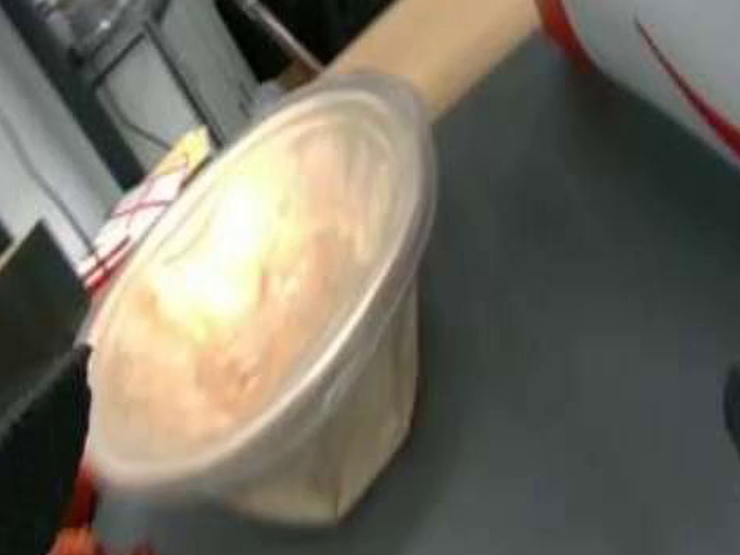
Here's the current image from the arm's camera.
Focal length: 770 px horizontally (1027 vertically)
The range from the camera to the point at (452,123) is 433 millimeters.
Of the point at (565,325) and the beige shallow bowl near (273,317), the one sitting further away is the beige shallow bowl near (273,317).
The point at (234,238) has a depth from the camera of 372 millimeters.
Measured from the camera, the point at (59,108) is 1189 millimeters away.
Between the point at (365,552) and the point at (620,196), the more distant from the lens is the point at (620,196).
The estimated depth of the point at (658,197) from the camera is 279 millimeters.
